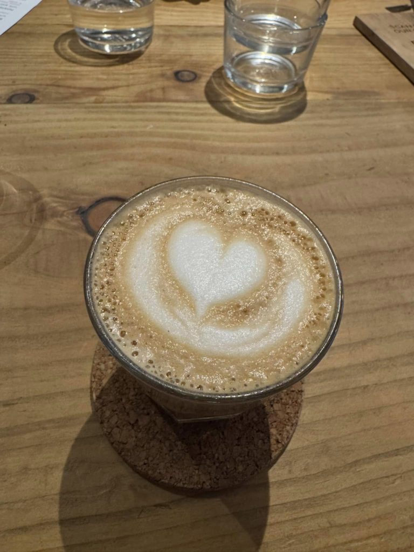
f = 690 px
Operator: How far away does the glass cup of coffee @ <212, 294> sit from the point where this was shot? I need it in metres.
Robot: about 0.252 metres
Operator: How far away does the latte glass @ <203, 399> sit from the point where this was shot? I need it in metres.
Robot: about 0.226 metres
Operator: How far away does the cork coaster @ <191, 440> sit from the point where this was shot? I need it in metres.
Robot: about 0.275 metres
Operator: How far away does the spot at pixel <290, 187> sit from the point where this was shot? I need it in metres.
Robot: about 0.365 metres
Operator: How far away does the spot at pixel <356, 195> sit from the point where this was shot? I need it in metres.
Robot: about 0.369 metres
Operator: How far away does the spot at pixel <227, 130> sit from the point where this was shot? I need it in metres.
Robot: about 0.394 metres
